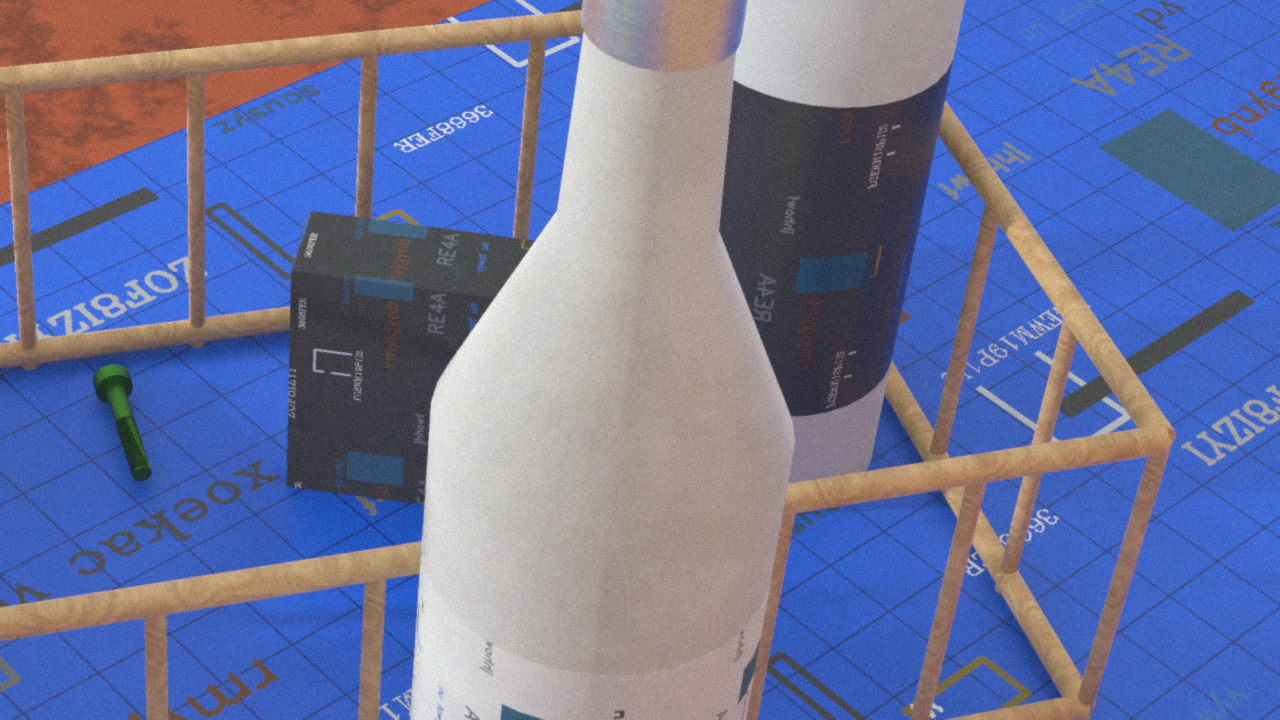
Query: how far apart the bolt seen at (116, 395) and the box seen at (379, 345)
Result: roughly 9.9 cm
Query: From this vantage point, how far off is the bolt seen at (116, 395)?
Result: Somewhere near 82.6 cm.
Query: The spot at (100, 299): more than 45 cm from the lens or not? True or false?
Result: True.
Query: From the camera's point of view, which is nearer: the box seen at (379, 345) or the spot at (287, 260)?
Result: The box seen at (379, 345) is closer.
Query: Taking depth into account, what's the distance between the spot at (925, 272) and the spot at (741, 85)?
Result: Looks like 20.9 cm.
Query: How far away does the spot at (925, 272) sit from the point where this was shot?
Result: It's about 92.6 cm away.
Query: the spot at (741, 85) vs the spot at (1211, 228), which is further away
Result: The spot at (1211, 228) is further away.
